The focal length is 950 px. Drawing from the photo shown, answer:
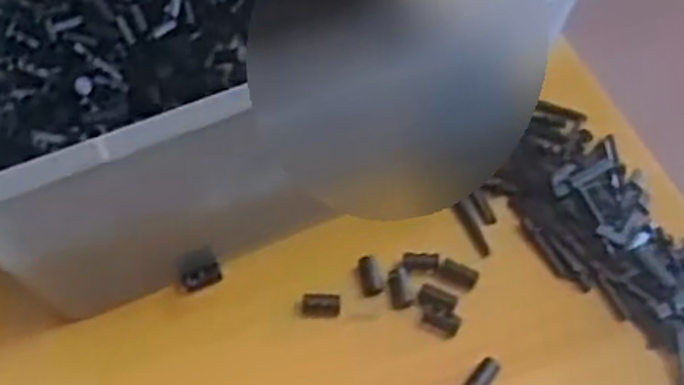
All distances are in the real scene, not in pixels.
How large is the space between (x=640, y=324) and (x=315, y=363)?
151 mm

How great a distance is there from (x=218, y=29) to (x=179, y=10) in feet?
0.08

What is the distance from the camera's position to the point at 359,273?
1.493 feet

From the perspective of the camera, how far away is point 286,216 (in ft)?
1.48

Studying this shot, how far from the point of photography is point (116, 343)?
0.44 m

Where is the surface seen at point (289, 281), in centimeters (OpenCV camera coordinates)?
(-2.5, 4.2, 45.3)

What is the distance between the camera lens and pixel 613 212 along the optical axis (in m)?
0.47

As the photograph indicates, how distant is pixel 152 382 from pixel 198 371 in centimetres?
2.0

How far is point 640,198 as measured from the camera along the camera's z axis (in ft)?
1.55

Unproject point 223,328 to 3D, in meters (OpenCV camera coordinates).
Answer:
(-0.055, 0.063, 0.442)

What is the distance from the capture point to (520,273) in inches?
17.97

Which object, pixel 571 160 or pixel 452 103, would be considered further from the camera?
pixel 571 160

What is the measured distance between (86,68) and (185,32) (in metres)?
0.06

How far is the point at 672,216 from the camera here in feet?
1.54

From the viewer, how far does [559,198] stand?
47.6 centimetres

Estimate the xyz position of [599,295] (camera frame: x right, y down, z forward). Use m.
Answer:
(0.122, 0.049, 0.450)

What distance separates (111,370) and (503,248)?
193 mm

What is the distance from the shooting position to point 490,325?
0.44 metres

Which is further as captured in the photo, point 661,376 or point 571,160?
point 571,160

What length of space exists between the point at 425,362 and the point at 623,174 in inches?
5.68
